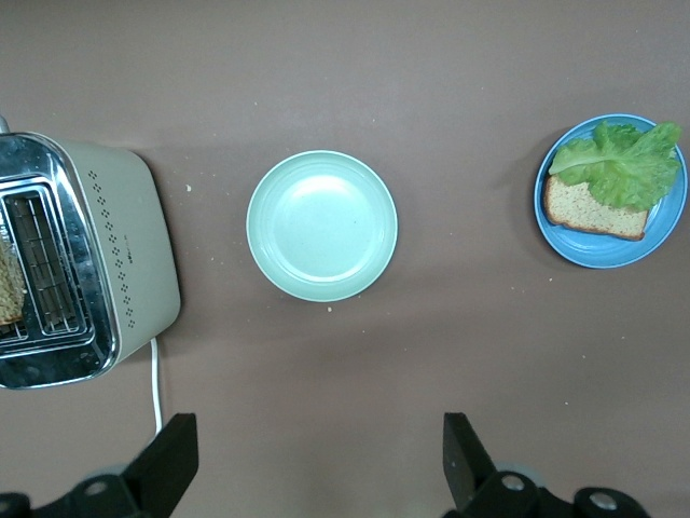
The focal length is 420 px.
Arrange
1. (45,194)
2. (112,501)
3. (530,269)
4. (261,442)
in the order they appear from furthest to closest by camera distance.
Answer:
(261,442)
(530,269)
(45,194)
(112,501)

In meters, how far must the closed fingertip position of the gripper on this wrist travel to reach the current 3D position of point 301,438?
0.507

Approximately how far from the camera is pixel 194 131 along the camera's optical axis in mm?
549

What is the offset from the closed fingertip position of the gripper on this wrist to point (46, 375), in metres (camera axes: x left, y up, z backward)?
(0.293, -0.050, -0.252)

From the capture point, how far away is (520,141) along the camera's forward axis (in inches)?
21.65

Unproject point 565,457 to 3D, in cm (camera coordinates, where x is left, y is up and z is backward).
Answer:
(-32.9, -29.4, -62.8)

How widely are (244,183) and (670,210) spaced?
563 mm

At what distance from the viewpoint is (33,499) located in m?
0.645

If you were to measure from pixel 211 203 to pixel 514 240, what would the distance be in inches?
16.40

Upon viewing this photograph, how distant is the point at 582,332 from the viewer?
1.949 feet

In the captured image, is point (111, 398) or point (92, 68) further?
point (111, 398)

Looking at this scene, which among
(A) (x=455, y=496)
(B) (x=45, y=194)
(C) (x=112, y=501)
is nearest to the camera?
(C) (x=112, y=501)

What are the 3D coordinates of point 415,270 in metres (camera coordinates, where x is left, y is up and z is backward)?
(-0.093, -0.010, -0.580)

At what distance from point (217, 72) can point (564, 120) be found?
0.457 m

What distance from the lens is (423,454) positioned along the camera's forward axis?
628mm

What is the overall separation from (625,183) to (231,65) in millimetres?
524

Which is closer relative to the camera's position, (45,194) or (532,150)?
(45,194)

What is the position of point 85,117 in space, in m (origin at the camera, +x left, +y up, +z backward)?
(0.347, 0.193, -0.546)

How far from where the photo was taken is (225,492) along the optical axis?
0.643 m

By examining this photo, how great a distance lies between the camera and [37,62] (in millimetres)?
535

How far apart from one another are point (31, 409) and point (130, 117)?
457 mm

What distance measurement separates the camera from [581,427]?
2.033 feet

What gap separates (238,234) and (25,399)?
0.412 meters

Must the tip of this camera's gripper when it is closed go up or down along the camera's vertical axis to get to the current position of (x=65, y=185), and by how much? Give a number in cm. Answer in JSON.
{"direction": "up", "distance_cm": 13.5}

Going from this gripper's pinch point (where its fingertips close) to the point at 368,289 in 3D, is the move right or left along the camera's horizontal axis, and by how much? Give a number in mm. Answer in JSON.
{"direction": "right", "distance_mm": 38}

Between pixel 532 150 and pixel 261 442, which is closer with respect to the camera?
pixel 532 150

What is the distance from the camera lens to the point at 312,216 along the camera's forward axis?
561mm
